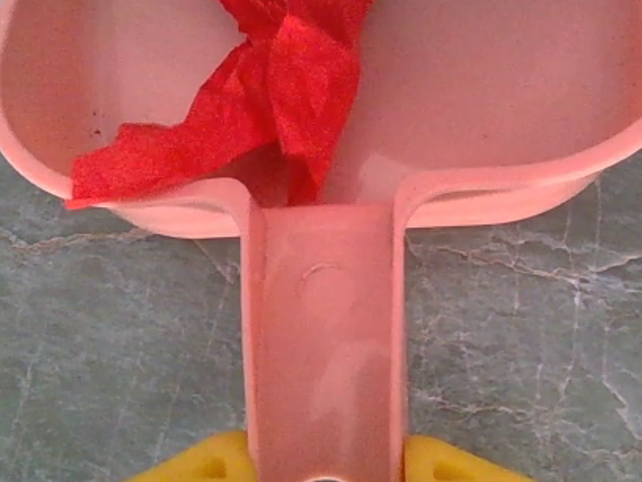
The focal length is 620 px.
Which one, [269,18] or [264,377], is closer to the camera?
[264,377]

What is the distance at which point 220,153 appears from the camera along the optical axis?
106mm

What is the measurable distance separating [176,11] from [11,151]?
0.057 meters

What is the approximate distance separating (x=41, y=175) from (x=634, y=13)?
0.401 feet

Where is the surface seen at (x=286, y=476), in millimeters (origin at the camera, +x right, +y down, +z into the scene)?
(-5, 35, 92)

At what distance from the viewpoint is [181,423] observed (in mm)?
129

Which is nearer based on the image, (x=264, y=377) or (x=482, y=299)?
(x=264, y=377)

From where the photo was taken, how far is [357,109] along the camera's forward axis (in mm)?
140

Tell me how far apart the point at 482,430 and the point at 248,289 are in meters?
0.057

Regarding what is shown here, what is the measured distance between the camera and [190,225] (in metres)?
0.119

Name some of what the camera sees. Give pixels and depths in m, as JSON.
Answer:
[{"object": "dustpan", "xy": [540, 74], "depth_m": 0.135}, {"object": "crumpled red paper scrap", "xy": [278, 43], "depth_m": 0.107}]

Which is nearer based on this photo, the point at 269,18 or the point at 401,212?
the point at 401,212

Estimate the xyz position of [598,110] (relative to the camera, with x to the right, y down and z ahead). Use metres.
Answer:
(0.059, -0.028, 0.128)

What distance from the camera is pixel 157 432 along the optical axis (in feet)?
0.425

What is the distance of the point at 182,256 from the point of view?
13.8 cm

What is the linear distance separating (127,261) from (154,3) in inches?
2.50

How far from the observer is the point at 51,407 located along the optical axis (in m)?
0.134

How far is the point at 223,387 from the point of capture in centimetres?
13.0
